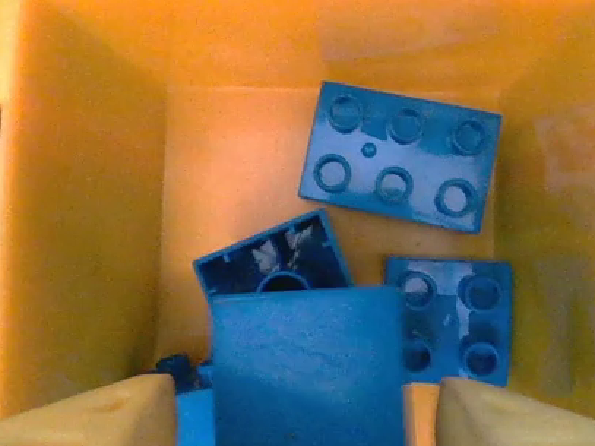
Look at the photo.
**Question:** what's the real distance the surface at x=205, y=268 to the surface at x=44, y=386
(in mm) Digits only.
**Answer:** 39

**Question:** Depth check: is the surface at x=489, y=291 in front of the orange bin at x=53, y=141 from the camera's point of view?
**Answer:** No.

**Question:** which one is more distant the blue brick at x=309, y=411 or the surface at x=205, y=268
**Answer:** surface at x=205, y=268

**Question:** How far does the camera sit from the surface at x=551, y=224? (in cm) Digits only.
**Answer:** 12.0

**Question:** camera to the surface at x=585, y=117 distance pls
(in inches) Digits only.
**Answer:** 4.0

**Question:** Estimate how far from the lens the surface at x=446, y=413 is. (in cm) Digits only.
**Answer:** 8.9

